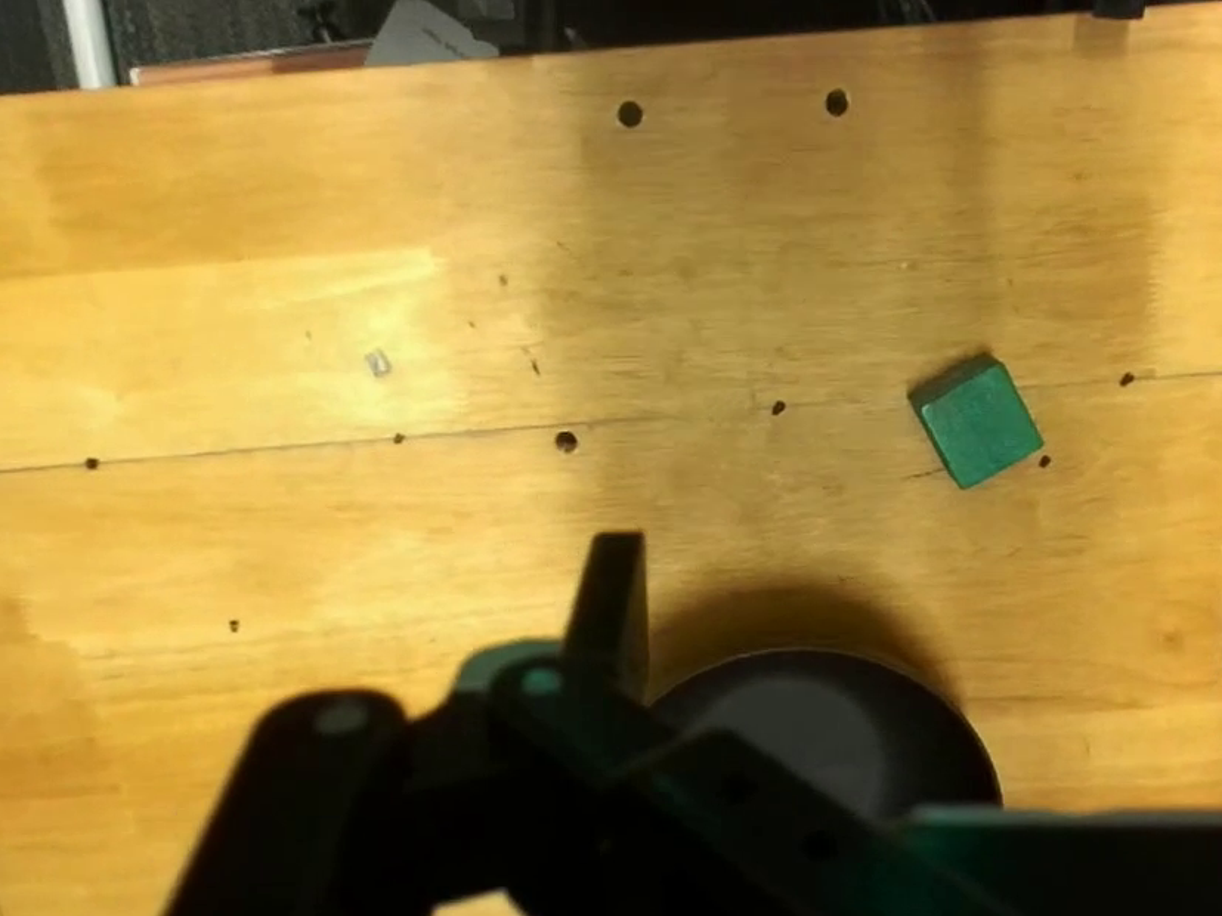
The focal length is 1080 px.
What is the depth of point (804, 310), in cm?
44.9
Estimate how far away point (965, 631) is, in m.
0.48
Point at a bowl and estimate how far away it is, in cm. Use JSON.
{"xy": [819, 720], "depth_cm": 50.0}
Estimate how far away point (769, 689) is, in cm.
49.6
